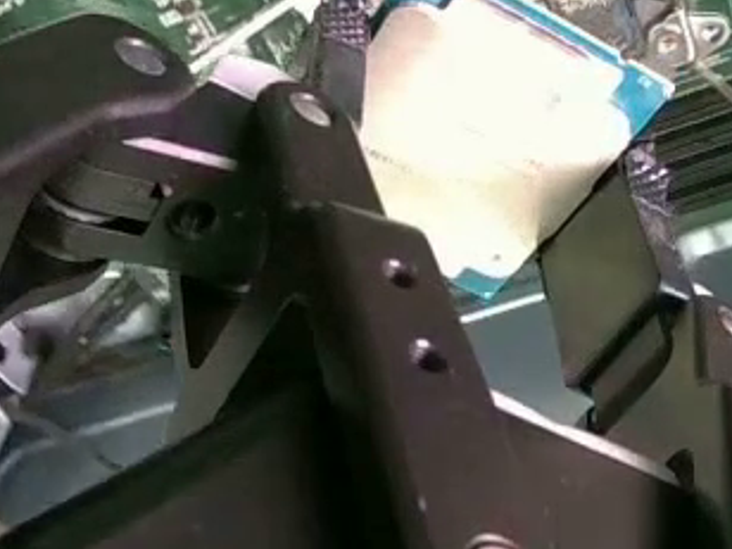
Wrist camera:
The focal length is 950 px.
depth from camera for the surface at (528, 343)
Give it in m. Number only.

0.284

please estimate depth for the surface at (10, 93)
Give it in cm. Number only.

8.7

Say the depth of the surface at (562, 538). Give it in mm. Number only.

78

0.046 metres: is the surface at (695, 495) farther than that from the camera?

Yes.

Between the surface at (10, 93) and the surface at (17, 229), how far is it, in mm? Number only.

18

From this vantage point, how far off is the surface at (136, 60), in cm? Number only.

10.1

